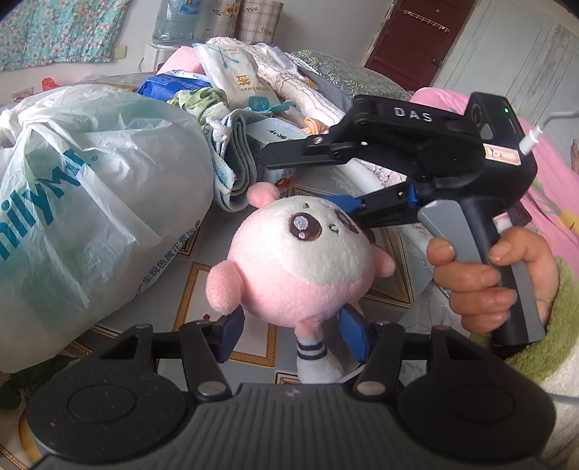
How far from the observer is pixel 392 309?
0.738ft

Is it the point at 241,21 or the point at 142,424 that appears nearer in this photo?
the point at 142,424

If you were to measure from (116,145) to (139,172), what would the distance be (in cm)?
2.3

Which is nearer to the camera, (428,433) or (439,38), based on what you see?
(428,433)

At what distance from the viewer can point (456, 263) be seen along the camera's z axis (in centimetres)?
15.7

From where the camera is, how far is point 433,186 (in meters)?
0.16

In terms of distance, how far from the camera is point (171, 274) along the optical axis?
0.17 m

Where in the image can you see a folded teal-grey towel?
(235,163)

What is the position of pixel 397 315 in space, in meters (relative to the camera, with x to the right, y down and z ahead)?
(0.095, 0.061, 0.223)

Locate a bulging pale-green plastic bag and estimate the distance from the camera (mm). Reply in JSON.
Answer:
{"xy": [94, 203], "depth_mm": 108}

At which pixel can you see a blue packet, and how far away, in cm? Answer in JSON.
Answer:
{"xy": [174, 85], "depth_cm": 26.1}

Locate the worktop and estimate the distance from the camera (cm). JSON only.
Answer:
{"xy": [255, 340], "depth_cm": 16.7}

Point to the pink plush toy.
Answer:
[300,260]

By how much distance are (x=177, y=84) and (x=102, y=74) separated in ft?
5.28

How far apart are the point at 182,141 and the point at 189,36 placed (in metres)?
1.62

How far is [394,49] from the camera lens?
2085 mm

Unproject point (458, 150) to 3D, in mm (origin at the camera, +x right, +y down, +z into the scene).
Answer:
(95, -55, 126)

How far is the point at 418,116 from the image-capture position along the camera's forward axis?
0.12 metres

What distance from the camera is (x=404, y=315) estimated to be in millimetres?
226

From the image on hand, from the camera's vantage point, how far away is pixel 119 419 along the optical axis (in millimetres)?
42

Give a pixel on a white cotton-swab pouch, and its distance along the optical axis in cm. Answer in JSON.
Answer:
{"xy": [235, 72], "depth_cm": 27.6}

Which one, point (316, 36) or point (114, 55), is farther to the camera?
point (316, 36)

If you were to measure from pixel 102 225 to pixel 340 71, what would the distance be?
26.48 inches
